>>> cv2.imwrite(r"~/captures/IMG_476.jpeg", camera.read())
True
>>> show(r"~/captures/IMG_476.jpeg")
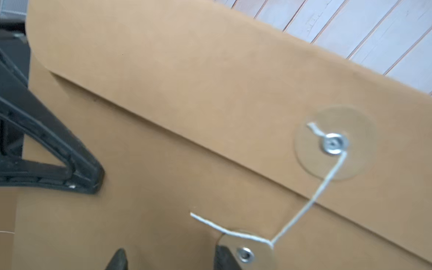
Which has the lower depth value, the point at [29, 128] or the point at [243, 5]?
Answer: point at [29, 128]
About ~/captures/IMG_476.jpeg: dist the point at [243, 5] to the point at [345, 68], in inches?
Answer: 24.8
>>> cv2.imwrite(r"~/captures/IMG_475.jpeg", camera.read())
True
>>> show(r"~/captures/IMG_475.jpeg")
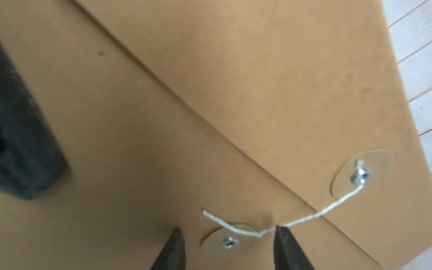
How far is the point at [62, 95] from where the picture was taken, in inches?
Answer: 2.5
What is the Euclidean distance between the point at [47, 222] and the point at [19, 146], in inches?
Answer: 1.2
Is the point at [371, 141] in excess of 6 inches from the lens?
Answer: no
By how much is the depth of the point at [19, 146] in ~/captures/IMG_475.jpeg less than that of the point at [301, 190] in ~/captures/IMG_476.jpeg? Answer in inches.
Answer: 1.1
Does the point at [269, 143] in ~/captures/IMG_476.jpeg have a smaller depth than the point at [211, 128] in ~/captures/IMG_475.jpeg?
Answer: no
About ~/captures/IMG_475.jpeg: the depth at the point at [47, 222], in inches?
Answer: 3.4
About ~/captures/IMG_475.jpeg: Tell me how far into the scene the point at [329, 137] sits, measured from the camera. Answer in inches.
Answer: 3.2
